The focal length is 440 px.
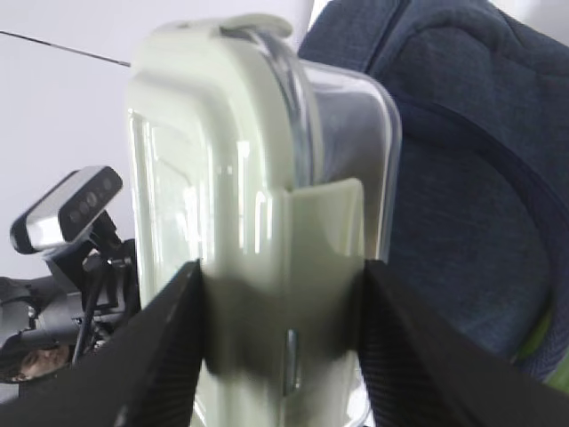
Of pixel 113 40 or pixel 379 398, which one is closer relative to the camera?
pixel 379 398

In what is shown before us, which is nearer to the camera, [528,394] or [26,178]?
[528,394]

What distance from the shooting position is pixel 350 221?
99 millimetres

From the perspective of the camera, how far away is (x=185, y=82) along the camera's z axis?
0.109 metres

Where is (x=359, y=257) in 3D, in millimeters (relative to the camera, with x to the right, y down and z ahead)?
(17, 14, 104)

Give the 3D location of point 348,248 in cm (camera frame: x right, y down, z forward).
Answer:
(1.4, 1.2, 10.0)

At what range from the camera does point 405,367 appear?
79mm

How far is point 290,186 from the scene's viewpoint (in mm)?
90

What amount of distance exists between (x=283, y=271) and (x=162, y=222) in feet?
0.202

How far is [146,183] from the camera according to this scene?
5.70 inches

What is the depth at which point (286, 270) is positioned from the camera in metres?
0.093

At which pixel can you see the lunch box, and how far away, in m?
(241, 170), 0.095 m

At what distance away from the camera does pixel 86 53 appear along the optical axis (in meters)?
0.837

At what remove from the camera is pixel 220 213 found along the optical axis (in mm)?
99

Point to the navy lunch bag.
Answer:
(462, 178)

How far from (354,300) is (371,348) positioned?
0.037ft

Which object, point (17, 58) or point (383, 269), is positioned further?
point (17, 58)

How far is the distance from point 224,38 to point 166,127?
32 millimetres
